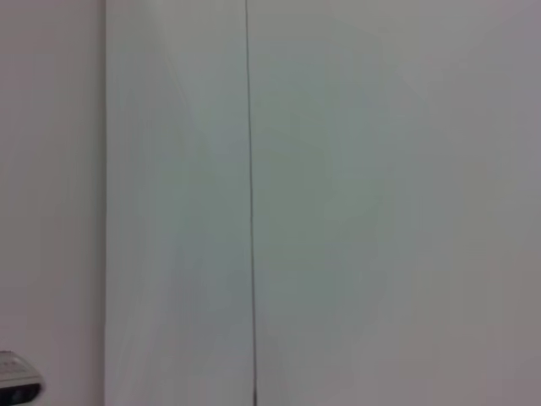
Could you estimate how far the spot at (140, 267) is from the camera (inches)? -> 33 in.
Compute the depth of the spot at (19, 309) in camera coordinates. I need it in inches. -> 31 in.
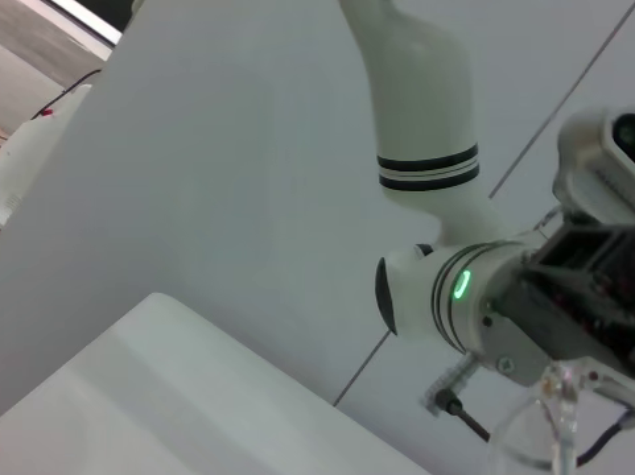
Could you estimate how far the spot at (215, 188) is from the camera (inches)? -> 31 in.
Compute the depth of the spot at (233, 137) in camera coordinates. I need it in inches. -> 31 in.
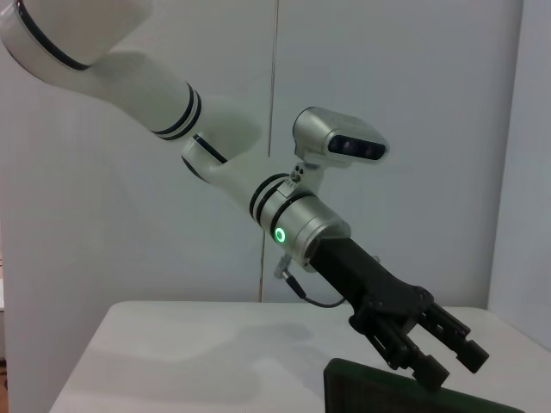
Could you estimate how far the spot at (240, 224) is from the camera (inches)? -> 31 in.
Compute the depth of the spot at (95, 350) in camera coordinates. I need it in inches. -> 24 in.
